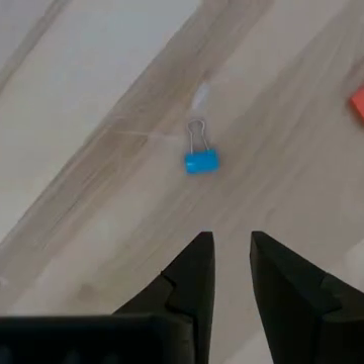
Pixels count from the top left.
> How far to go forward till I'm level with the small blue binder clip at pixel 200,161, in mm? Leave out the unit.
51
